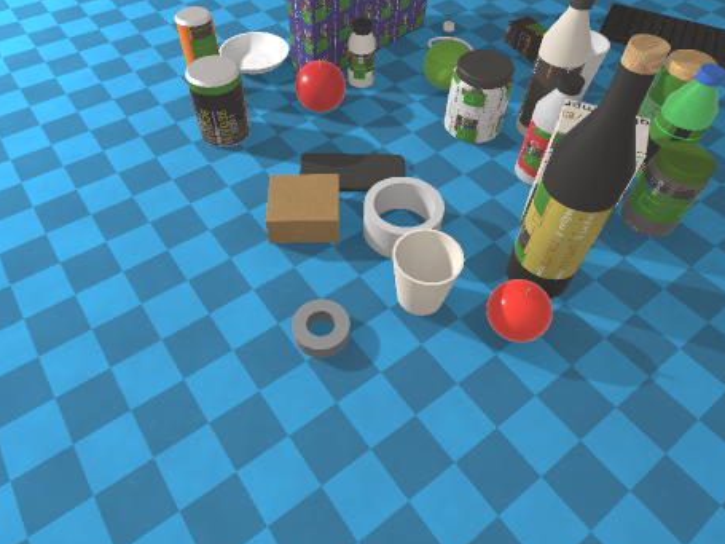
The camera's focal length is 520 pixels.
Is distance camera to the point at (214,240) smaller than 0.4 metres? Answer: no
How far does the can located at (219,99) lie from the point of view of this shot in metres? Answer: 0.697 metres
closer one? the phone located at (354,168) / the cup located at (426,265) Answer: the cup
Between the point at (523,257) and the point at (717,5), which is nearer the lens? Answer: the point at (523,257)
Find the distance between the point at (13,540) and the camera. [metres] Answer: 0.455 metres
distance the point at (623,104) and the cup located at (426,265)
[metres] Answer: 0.267 metres
